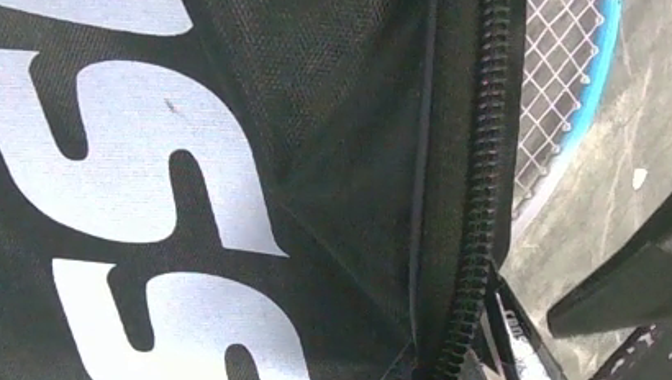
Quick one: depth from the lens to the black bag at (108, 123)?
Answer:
219 mm.
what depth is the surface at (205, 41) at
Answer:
222 mm.
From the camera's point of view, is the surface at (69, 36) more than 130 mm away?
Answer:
Yes.
